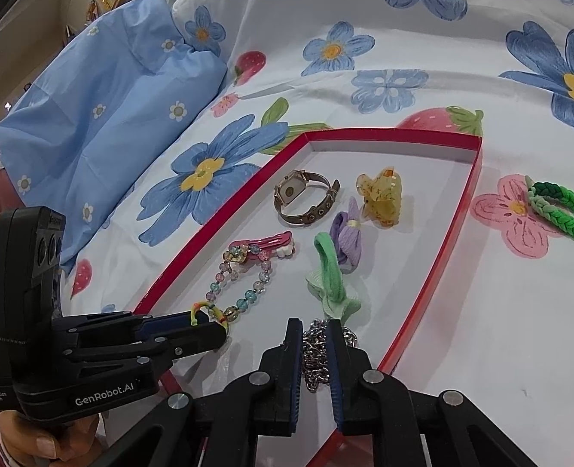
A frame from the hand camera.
Input: What's the straight distance from the spot at pixel (497, 409) over to the spot at pixel (295, 100) in millimeters? No need to be exact. Just the number.
Output: 454
Input: Is the spot at pixel (227, 239) or is the spot at pixel (463, 382) the farther one from the camera?
Output: spot at pixel (227, 239)
Input: how far away is the spot at pixel (363, 308) from the camera in this shot
Answer in millimeters. No need to be exact. Just the number.
Output: 149
Input: What's the depth to the spot at pixel (497, 409) in millimeters? No need to be exact. Just the number.
Output: 74
Input: Pick the nearer of the spot at pixel (434, 114) and the spot at pixel (295, 100).
Output: spot at pixel (434, 114)
Input: Find the distance between the spot at pixel (130, 284) and the spot at pixel (227, 239). Answer in millimeters. No need to be exact. Just the number.
Output: 140
Input: Tell me the distance from the camera to the spot at pixel (130, 284). Answer in millimeters. No need to be exact. Just the number.
Output: 274
